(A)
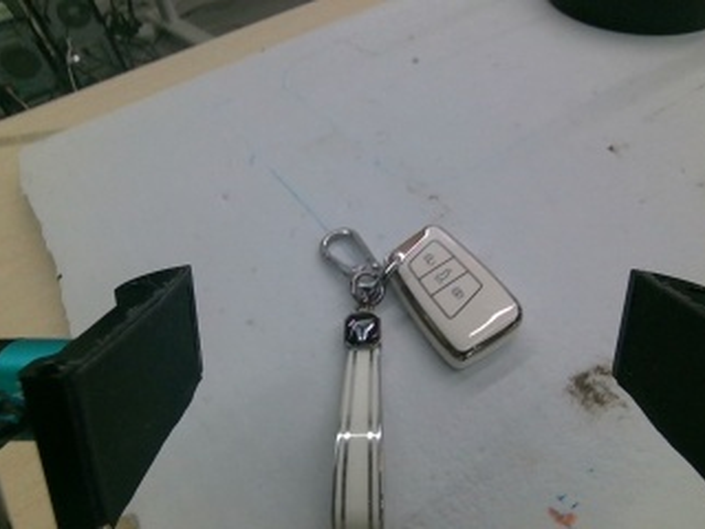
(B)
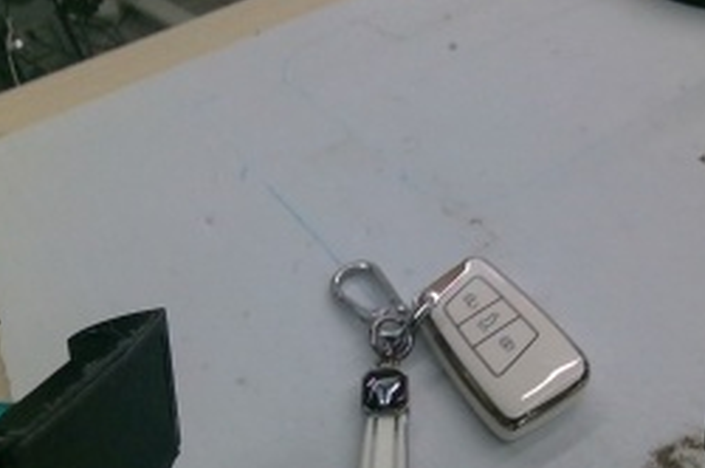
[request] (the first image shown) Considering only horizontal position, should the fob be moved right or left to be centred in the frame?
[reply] left
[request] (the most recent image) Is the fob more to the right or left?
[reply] right
